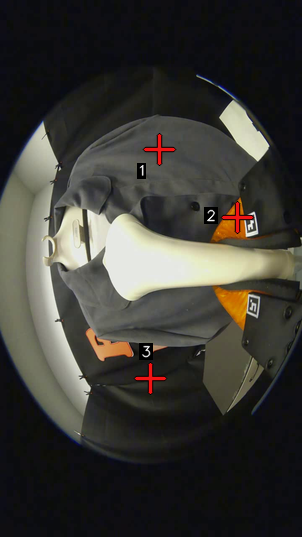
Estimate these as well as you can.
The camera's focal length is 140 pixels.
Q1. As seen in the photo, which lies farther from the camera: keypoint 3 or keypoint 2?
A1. keypoint 3

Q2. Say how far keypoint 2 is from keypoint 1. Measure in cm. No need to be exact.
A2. 22 centimetres

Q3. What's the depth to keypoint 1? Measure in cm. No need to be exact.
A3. 18 centimetres

